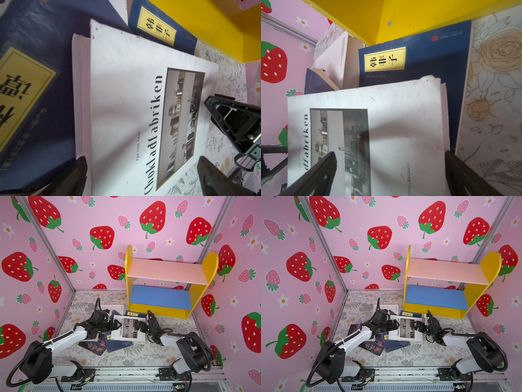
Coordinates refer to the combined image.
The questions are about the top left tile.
Would moving the gripper 20 millimeters in its pointing direction leave it still before the white book @ x=125, y=95? Yes or no? Answer: yes
which direction should the robot hand go, and how much, to face the white book @ x=125, y=95 straight on
A rough figure will do. Answer: left by 14 millimeters, up by 40 millimeters
How far away is the navy book @ x=158, y=29 from the hand's fingertips? A rough figure will do. Answer: ~199 millimeters
